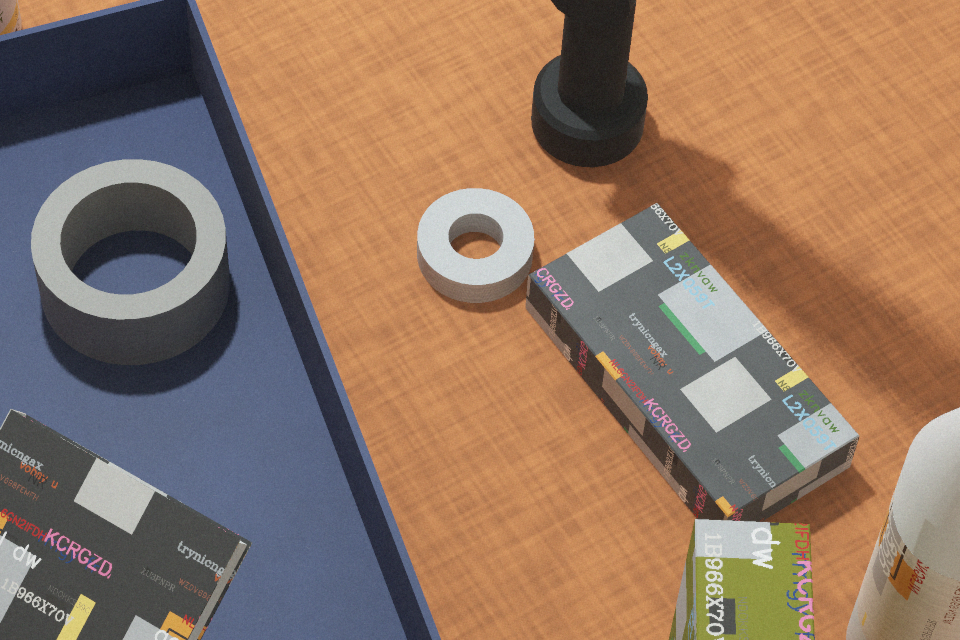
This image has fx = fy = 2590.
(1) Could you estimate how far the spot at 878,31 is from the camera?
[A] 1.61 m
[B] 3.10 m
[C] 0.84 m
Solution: [A]
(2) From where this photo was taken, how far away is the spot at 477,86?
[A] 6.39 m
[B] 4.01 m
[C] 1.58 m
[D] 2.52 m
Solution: [C]
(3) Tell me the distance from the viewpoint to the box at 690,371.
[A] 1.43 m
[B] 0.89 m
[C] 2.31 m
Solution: [A]
